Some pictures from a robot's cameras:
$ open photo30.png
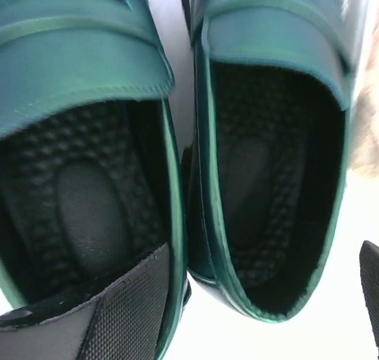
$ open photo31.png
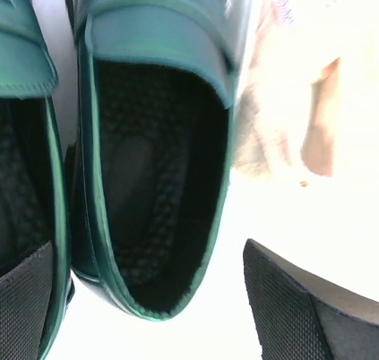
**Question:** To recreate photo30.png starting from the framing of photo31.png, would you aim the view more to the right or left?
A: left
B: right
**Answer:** A

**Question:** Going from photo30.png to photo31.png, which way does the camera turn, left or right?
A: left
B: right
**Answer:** B

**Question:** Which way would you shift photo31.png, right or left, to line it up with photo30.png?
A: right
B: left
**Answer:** A

